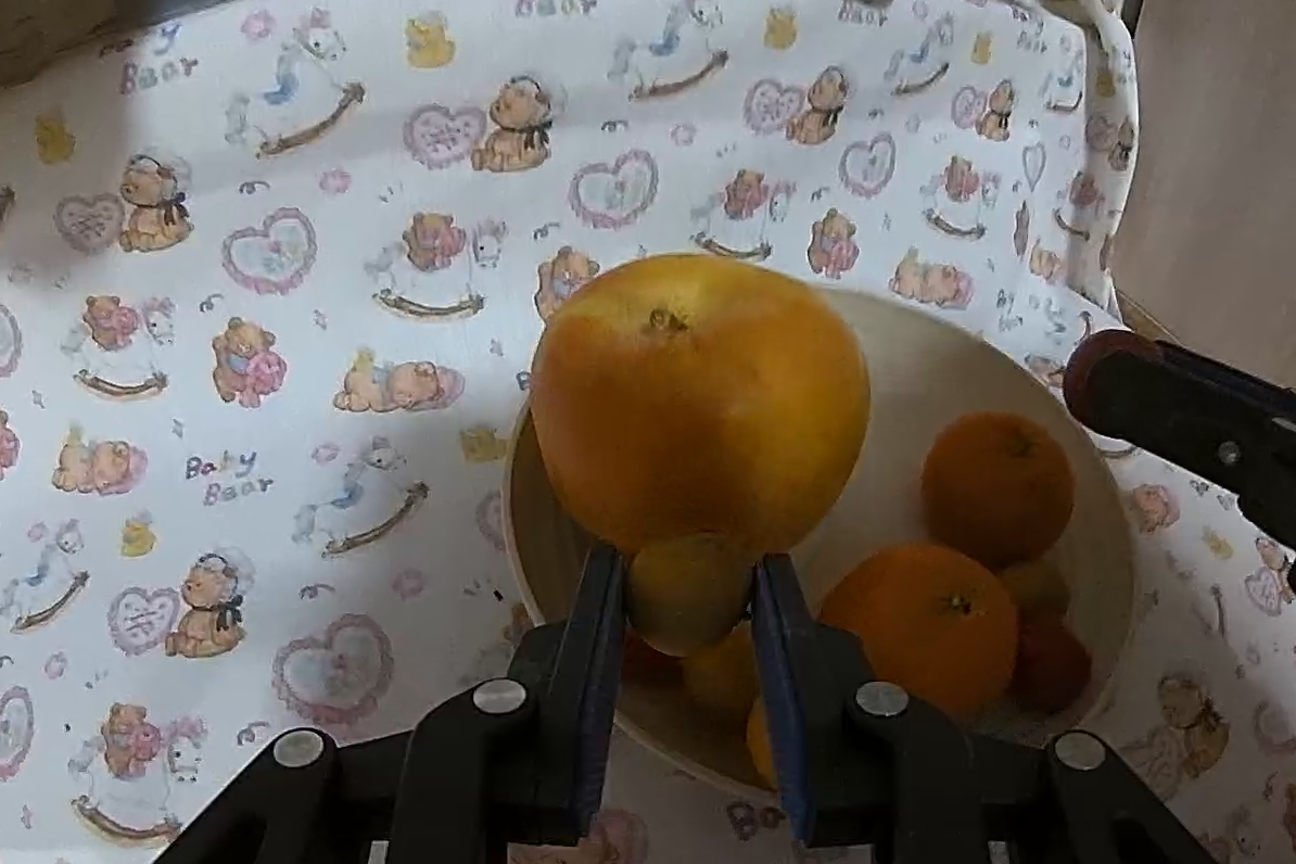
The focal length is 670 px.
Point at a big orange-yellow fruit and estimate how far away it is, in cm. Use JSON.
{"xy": [699, 397], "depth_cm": 13.5}
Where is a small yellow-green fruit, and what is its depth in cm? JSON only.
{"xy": [685, 593], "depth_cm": 11.2}
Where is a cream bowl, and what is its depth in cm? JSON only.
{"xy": [1101, 479], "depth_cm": 19.4}
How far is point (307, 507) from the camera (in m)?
0.191
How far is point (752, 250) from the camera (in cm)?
29.8
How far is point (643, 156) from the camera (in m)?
0.246
